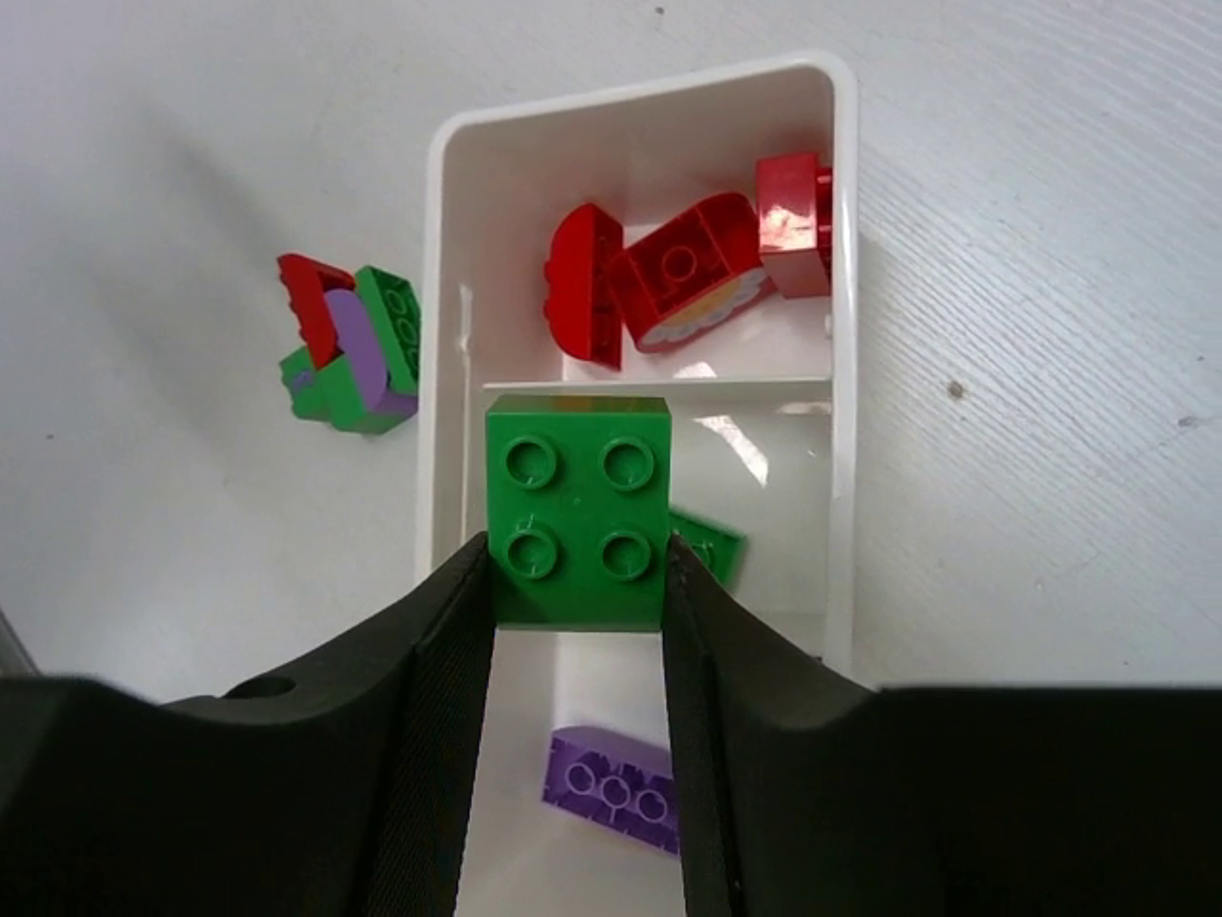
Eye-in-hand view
In terms of the image's left and right, which way does the white tray at (766, 415) go to reach the green square brick at (579, 467)?
A: right
B: left
B

From this view, does the green square brick at (579, 467) appear wider than 1.8 cm?
A: Yes
B: No
A

Toward the white tray at (766, 415): must the purple half-round brick at (354, 329) shift left or right in the frame?
A: left
B: right
B

Depth from the camera, the white tray at (766, 415) as reference: is the green square brick at (579, 467) farther or closer?
A: closer
B: farther
A

